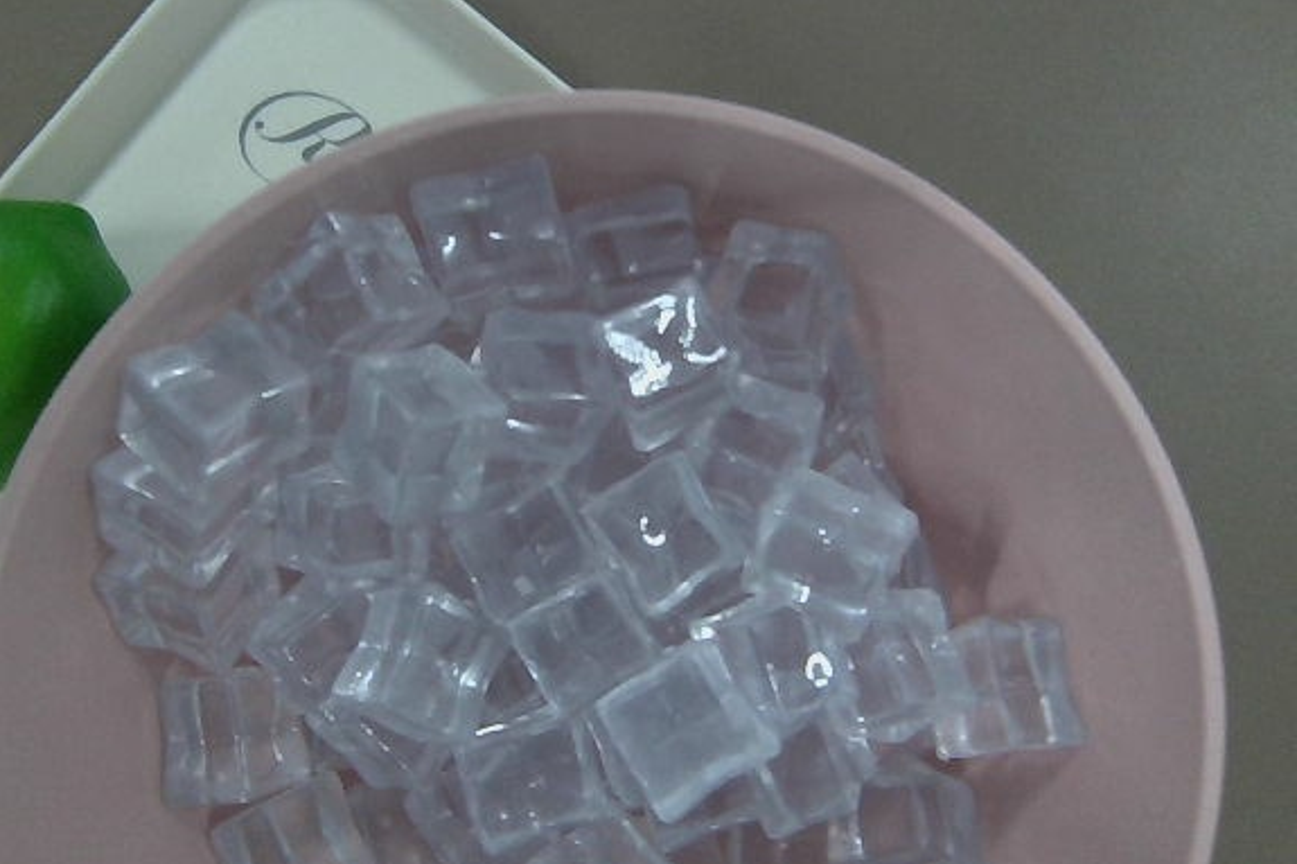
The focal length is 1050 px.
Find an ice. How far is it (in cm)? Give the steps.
Position in the image: (237, 747)
Endpoints: (166, 737), (303, 732)
Apparent size = sqrt((303 - 166)^2 + (737 - 732)^2) = 137 px
Actual size ≈ 2.6 cm
Distance from the camera = focal length * actual size / apparent size = 1050 * 2.6 / 137 = 19.9 cm
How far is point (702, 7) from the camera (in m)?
0.268
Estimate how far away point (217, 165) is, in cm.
25.6
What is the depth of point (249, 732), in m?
0.202
